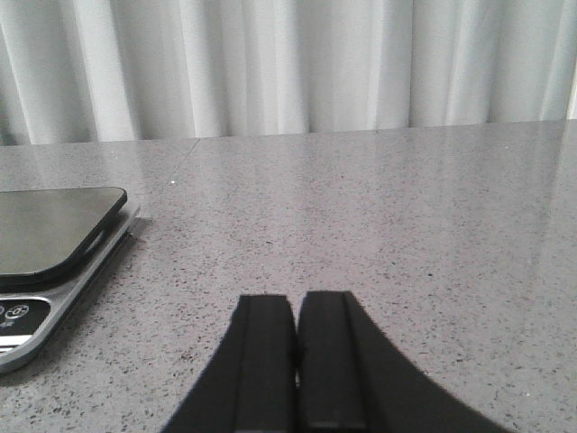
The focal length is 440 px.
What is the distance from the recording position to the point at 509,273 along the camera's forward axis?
0.992 ft

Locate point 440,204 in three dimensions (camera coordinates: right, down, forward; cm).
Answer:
(14.4, -0.2, 41.4)

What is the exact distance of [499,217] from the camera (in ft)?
1.25

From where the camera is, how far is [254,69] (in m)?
0.69

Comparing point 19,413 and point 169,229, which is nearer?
point 19,413

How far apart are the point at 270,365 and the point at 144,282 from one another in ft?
0.84

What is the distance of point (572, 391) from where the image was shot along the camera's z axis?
0.21 meters

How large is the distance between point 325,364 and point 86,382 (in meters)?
0.19

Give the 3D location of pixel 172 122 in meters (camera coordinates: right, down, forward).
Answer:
(-0.183, -0.135, 0.720)

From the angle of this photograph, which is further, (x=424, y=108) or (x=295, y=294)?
(x=424, y=108)

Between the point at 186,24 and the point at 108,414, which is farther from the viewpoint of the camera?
the point at 186,24

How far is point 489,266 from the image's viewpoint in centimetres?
31.2

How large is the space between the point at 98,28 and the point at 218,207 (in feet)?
1.25

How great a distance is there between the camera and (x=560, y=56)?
0.66m

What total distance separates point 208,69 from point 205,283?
44.1 cm

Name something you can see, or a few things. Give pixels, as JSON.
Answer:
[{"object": "silver digital kitchen scale", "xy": [54, 243]}]

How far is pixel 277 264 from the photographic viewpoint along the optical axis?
0.33 meters

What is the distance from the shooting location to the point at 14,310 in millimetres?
256
